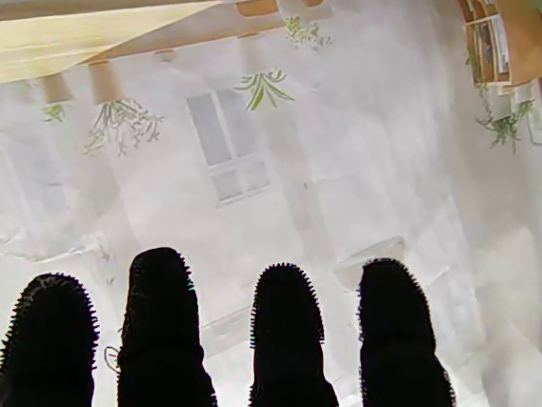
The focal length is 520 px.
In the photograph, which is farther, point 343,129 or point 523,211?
point 523,211

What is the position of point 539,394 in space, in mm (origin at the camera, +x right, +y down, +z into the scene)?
(530, 375, 987)

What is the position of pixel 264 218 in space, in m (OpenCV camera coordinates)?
(-0.008, 0.022, 0.733)

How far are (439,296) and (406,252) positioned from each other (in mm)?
108

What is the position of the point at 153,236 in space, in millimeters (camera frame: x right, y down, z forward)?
(-147, 43, 672)

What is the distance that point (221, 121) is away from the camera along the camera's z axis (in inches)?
28.18

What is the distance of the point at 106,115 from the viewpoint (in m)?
0.653

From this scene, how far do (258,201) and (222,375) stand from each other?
238 millimetres

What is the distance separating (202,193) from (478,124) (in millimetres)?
546

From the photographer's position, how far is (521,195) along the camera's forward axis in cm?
99.8

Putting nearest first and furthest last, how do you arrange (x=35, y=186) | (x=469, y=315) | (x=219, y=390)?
(x=35, y=186) < (x=219, y=390) < (x=469, y=315)

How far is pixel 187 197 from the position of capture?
2.269 ft

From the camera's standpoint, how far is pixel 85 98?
0.645 meters

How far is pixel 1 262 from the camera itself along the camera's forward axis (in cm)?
60.4

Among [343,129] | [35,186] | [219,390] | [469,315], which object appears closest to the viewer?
[35,186]

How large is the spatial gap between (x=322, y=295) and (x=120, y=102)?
1.260ft

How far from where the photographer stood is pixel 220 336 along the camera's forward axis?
0.700m

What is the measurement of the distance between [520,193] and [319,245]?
48.5 centimetres

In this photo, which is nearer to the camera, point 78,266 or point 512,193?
point 78,266

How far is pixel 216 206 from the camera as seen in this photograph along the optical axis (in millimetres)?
706

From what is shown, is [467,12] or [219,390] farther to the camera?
[467,12]

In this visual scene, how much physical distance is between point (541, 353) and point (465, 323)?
0.239 meters

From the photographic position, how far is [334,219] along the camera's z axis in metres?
0.777
